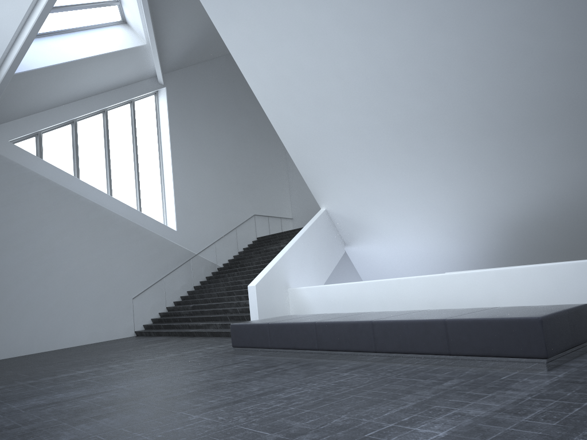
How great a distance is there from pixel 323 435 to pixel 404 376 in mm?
2213

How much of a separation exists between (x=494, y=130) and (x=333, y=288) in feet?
17.3

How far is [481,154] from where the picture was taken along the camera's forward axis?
11463 mm

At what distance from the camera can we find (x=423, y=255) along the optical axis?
660 inches

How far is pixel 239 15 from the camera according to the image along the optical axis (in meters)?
12.1

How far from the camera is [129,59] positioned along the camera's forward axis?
17.3m

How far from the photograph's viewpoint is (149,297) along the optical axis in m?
18.1

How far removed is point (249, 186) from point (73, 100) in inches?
371

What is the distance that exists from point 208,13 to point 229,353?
8.27 meters

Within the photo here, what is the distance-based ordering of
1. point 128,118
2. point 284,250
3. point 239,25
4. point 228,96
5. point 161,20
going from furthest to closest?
point 228,96 → point 128,118 → point 161,20 → point 284,250 → point 239,25

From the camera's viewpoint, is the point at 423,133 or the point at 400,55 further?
the point at 423,133

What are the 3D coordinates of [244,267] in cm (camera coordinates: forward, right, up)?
(1934, -186, -182)

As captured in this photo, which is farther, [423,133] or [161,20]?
[161,20]

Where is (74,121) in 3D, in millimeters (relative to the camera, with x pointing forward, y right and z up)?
(17178, -7409, 3322)

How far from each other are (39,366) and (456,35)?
35.4 ft

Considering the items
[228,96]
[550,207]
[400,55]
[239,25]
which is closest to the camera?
[400,55]

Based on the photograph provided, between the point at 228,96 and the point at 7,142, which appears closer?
the point at 7,142

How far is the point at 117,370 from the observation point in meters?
8.96

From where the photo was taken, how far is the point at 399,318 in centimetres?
693

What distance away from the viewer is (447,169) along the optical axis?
41.1 feet

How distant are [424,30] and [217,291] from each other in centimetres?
1179

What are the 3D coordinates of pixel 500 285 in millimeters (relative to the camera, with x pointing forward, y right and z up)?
(9588, 3897, -1227)

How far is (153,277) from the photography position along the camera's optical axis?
60.5 ft
